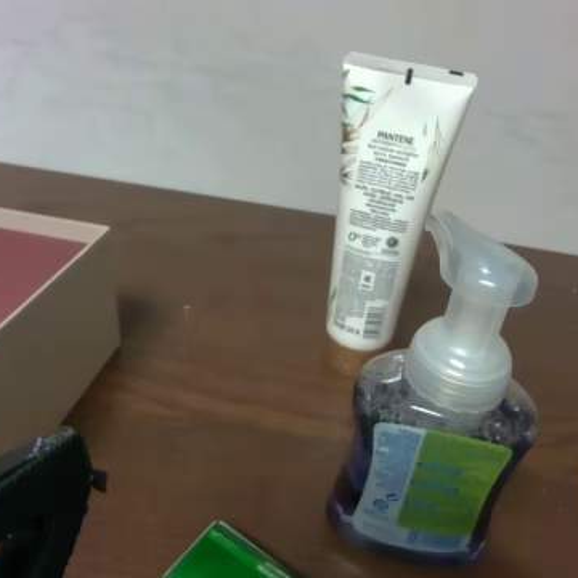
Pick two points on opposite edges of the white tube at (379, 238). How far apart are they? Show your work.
Real size ~ 20.6 cm
Edge pixels: (355, 373), (411, 63)
Size in pixels = sqrt((411 - 355)**2 + (373 - 63)**2) = 315 px
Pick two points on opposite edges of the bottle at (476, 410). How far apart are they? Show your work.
Real size ~ 7.7 cm
Edge pixels: (368, 363), (535, 436)
Size in pixels = sqrt((535 - 368)**2 + (436 - 363)**2) = 182 px
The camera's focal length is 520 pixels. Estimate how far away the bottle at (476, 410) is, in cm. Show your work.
Depth = focal length * real size / size in pixels = 520 * 7.7 / 182 = 22.0 cm
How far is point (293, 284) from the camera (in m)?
0.471
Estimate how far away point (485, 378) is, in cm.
19.7
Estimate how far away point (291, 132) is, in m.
0.570
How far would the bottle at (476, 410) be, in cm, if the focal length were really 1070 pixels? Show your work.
Depth = focal length * real size / size in pixels = 1070 * 7.7 / 182 = 45.3 cm
